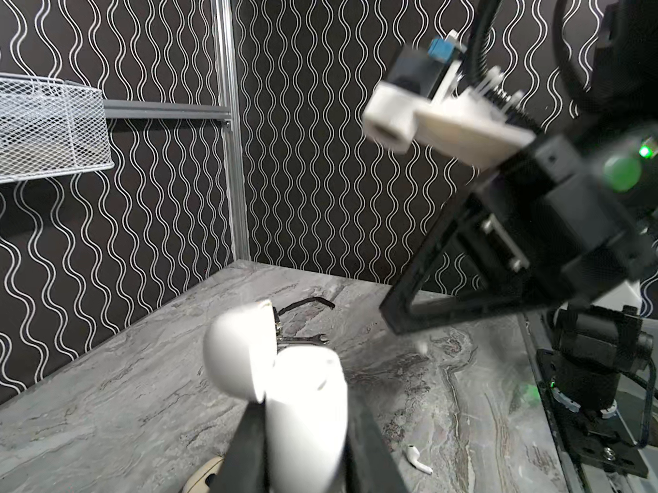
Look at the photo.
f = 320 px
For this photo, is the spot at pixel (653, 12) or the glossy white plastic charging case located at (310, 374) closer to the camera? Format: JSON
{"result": "glossy white plastic charging case located at (310, 374)"}
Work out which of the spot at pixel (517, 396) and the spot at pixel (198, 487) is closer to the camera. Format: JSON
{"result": "spot at pixel (198, 487)"}
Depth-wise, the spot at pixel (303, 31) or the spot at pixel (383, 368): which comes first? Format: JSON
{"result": "spot at pixel (383, 368)"}
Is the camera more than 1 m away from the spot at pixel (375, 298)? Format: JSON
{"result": false}
